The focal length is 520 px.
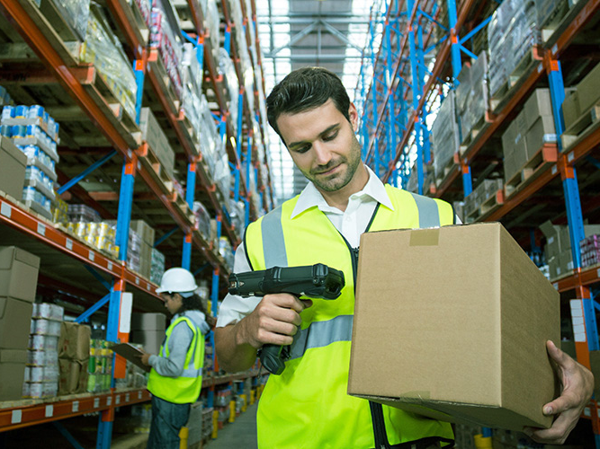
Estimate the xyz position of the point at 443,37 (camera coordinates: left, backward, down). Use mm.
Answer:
(-2293, -8651, -3043)

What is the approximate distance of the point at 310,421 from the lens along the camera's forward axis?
1283 millimetres

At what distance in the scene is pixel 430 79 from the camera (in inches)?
325

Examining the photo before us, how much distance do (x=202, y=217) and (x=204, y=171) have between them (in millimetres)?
873

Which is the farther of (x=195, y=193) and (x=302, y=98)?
(x=195, y=193)

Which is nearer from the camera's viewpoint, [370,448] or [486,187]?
[370,448]

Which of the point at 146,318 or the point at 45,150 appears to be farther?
the point at 146,318

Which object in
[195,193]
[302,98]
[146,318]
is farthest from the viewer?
[195,193]

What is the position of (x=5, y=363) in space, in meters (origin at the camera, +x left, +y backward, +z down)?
(1.56, -2.65, 0.74)

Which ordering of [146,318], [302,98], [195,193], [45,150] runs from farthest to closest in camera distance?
[195,193]
[146,318]
[45,150]
[302,98]

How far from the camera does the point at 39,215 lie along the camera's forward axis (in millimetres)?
2900

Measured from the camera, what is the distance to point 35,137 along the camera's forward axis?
10.3ft

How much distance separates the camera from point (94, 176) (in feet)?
18.2

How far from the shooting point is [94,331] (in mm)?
6323

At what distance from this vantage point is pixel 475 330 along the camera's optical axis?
0.98 meters

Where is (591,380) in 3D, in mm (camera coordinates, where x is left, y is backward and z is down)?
(-659, -1241, 356)

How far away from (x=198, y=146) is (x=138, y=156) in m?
2.12

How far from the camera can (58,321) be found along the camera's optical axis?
11.0 ft

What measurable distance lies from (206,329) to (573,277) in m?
3.11

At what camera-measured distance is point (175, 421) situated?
4.09 m

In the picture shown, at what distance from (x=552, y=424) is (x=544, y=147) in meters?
3.90

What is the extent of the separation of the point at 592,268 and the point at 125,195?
3.75 metres

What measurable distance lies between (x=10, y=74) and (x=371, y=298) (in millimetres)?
3305
